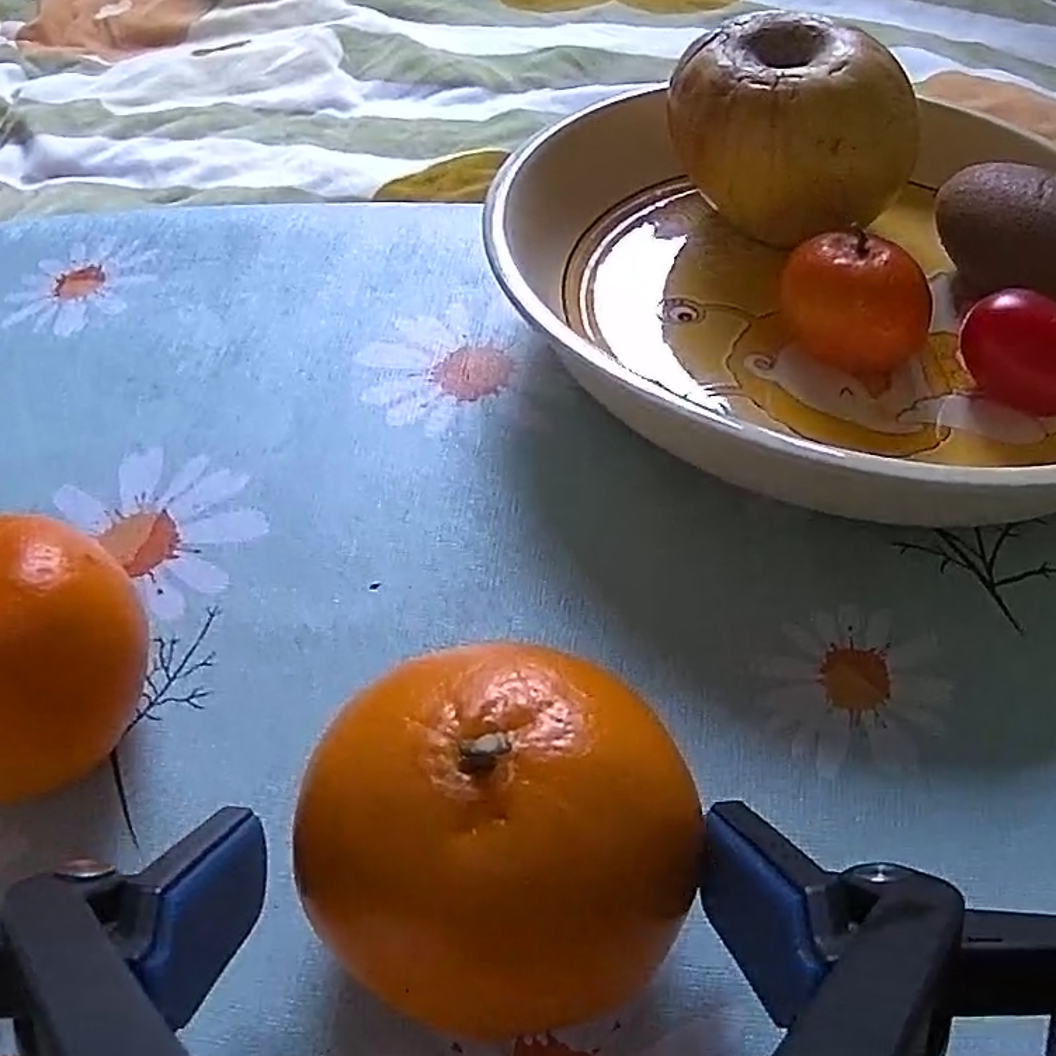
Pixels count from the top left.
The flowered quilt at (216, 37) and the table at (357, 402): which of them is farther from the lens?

The flowered quilt, it's more distant.

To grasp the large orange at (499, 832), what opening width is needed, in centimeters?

About 5.5 cm.

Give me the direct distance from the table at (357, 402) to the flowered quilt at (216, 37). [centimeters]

I get 88.9 cm.

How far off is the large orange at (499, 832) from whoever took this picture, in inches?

Maybe 4.9 in.

